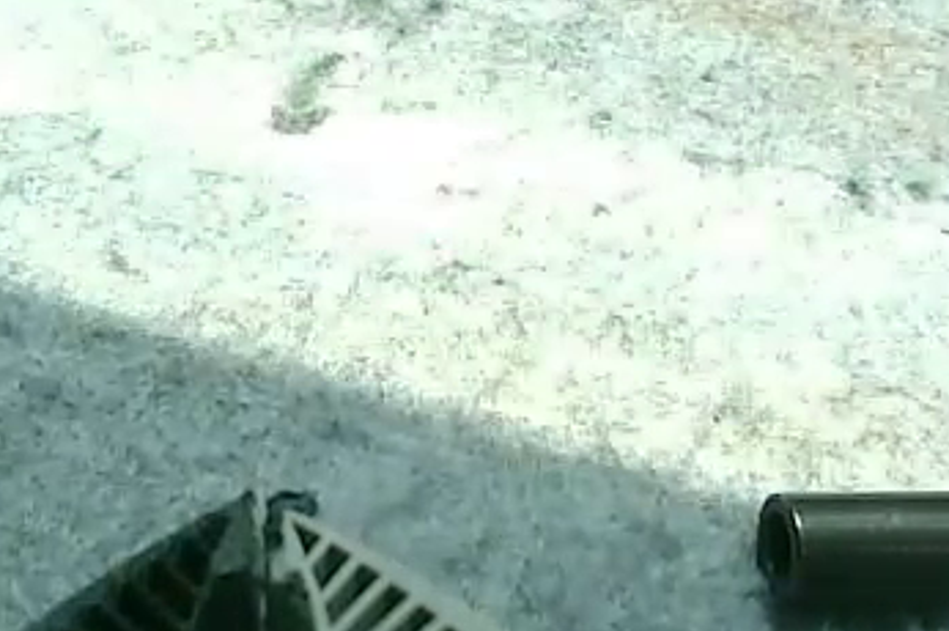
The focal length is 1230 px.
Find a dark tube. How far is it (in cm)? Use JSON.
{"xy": [835, 550], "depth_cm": 19.5}
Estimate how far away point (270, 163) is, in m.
0.261
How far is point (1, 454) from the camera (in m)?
0.217
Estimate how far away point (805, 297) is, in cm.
24.4
